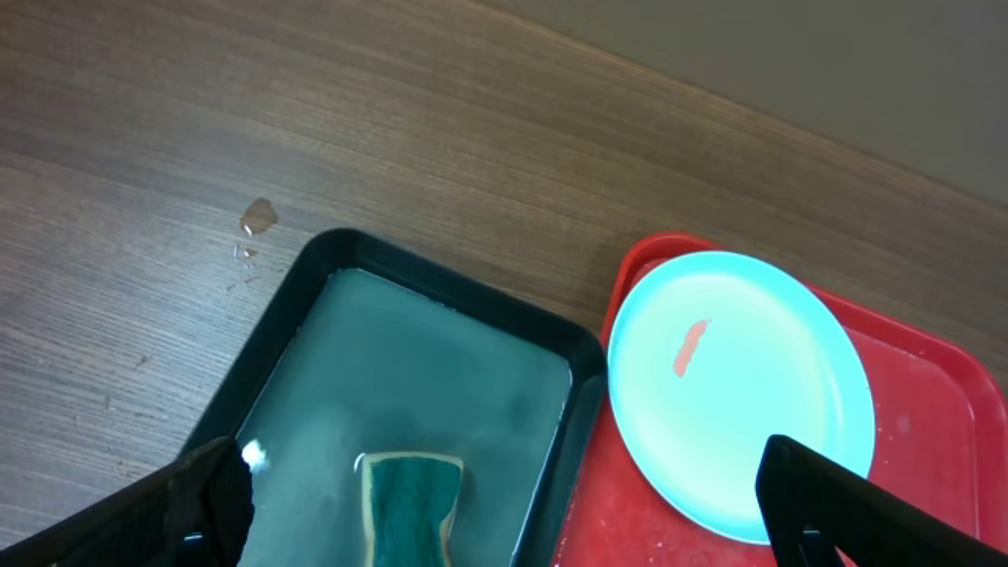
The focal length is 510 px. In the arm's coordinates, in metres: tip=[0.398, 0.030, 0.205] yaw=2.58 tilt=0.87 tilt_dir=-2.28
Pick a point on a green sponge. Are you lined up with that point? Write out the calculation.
Green sponge: at (411, 479)
Spot straight below the gripper: (438, 485)
Gap right in the picture: about -0.015 m
Gap up in the picture: about 0.003 m
Picture right, in the arm's axes = (cos(yaw), sin(yaw)) = (cos(2.58), sin(2.58)) = (-0.846, 0.533)
Picture up, in the arm's axes = (-sin(yaw), cos(yaw)) = (-0.533, -0.846)
Move = gap right * picture right + gap up * picture up = -0.015 * (-0.846, 0.533) + 0.003 * (-0.533, -0.846) = (0.011, -0.011) m
Target = tip + move = (0.398, 0.030) + (0.011, -0.011) = (0.409, 0.019) m
Distance to move = sqrt(0.011^2 + (-0.011)^2) = 0.016 m
Lined up (within 0.02 m)? 0.016 < 0.02, so yes
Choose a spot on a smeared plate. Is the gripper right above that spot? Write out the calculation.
Smeared plate: at (722, 322)
Spot straight below the gripper: (438, 485)
Gap right in the picture: about 0.192 m
Gap up in the picture: about 0.110 m
Picture right, in the arm's axes = (cos(yaw), sin(yaw)) = (cos(2.58), sin(2.58)) = (-0.846, 0.533)
Picture up, in the arm's axes = (-sin(yaw), cos(yaw)) = (-0.533, -0.846)
Move = gap right * picture right + gap up * picture up = 0.192 * (-0.846, 0.533) + 0.110 * (-0.533, -0.846) = (-0.221, 0.009) m
Target = tip + move = (0.398, 0.030) + (-0.221, 0.009) = (0.177, 0.039) m
Distance to move = sqrt((-0.221)^2 + 0.009^2) = 0.221 m
Lined up (within 0.02 m)? 0.221 >= 0.02, so no
